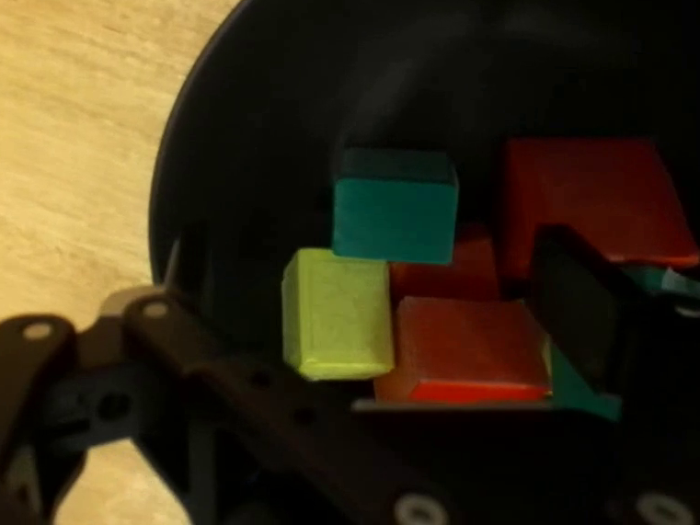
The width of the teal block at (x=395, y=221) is 3.4 centimeters.
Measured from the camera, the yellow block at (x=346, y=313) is 19.0 centimeters away.
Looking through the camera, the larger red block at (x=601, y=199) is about 17.8 centimeters away.
